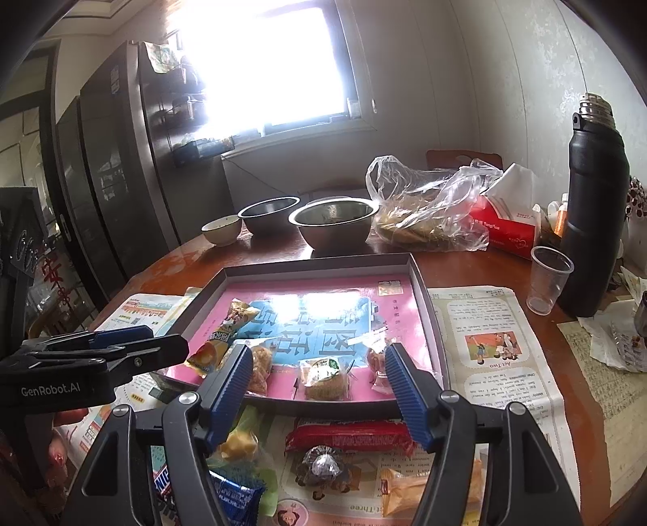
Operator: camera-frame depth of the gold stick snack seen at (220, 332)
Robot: Approximately 25.5 cm
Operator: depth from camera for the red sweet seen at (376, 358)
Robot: Approximately 19.6 cm
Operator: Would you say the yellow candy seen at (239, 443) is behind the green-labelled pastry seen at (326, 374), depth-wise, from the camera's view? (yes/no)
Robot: No
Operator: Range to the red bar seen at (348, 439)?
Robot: Approximately 15.2 cm
